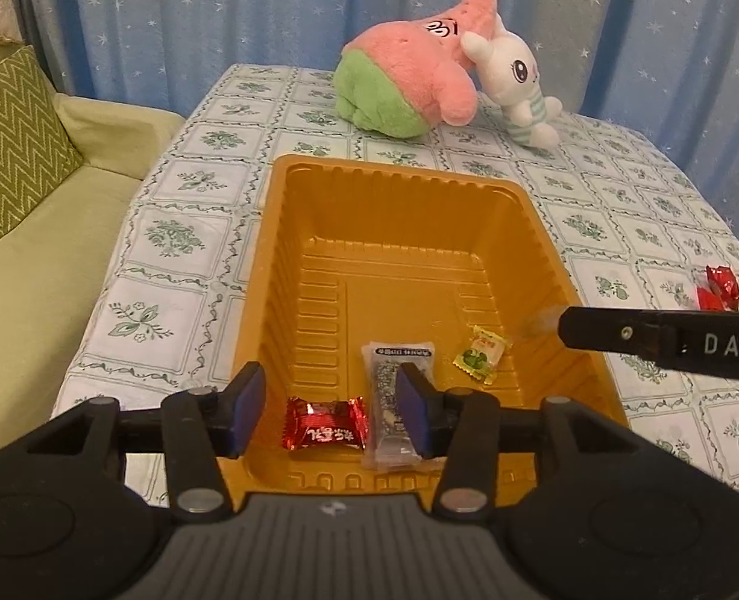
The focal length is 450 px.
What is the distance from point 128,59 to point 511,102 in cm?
96.5

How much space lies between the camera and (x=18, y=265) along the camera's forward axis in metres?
0.702

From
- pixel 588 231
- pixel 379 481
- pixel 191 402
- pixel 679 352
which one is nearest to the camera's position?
pixel 191 402

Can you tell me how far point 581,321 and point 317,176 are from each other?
0.790 feet

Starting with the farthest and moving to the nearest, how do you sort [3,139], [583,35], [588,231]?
1. [3,139]
2. [583,35]
3. [588,231]

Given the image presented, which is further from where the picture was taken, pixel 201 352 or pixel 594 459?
pixel 201 352

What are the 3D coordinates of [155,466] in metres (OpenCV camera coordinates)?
(-0.119, 0.098, 0.224)

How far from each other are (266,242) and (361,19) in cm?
75.3

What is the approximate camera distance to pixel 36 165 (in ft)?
2.617

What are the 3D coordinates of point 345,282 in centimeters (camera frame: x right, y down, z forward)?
(-1.9, -1.3, 35.1)

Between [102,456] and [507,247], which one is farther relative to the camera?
[507,247]

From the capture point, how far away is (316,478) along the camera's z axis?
0.790 ft

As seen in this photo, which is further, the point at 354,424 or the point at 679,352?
the point at 354,424

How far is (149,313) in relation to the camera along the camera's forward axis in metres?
0.293

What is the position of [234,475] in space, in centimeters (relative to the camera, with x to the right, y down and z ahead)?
(-5.4, 7.3, 17.0)

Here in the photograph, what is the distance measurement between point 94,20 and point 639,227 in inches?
49.62

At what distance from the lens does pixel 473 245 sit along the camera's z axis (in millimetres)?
391

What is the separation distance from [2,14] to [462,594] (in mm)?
1305

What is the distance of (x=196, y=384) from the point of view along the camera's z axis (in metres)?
0.266

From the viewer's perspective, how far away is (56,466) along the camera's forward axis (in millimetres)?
59

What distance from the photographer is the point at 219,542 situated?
0.172ft

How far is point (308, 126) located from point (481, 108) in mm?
292

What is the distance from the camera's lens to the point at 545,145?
1.778 ft
